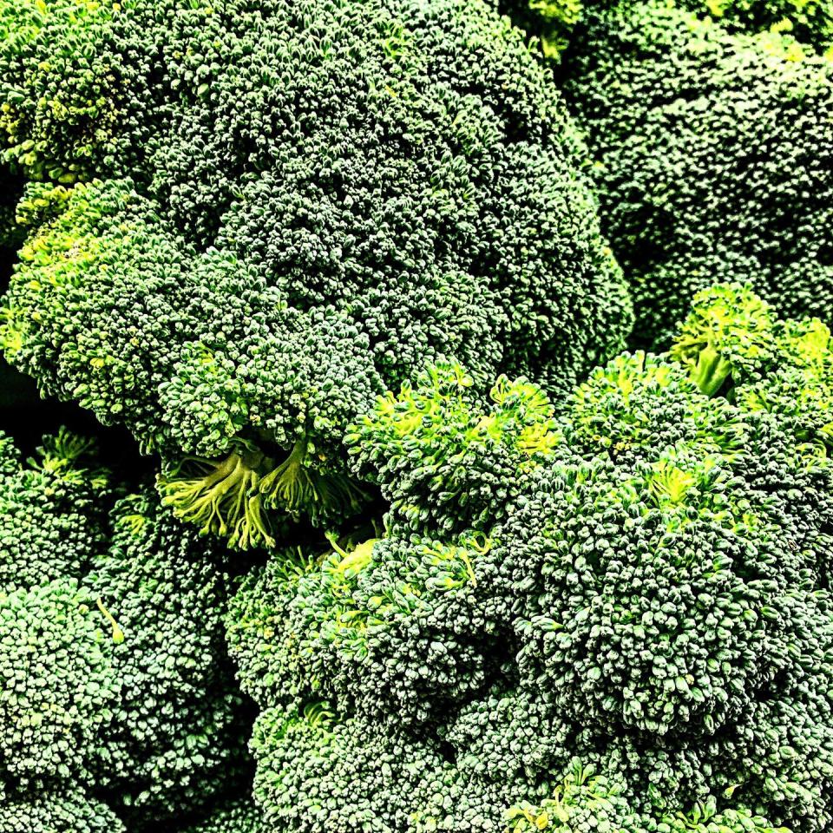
The 3D distance between the small broccoli piece near (166,667) and the broccoli near (578,596) comes to 9.0 cm.
Of the small broccoli piece near (166,667) and the broccoli near (578,596), the shallower in depth is the broccoli.
The broccoli near (578,596) is roughly 11.2 cm across.
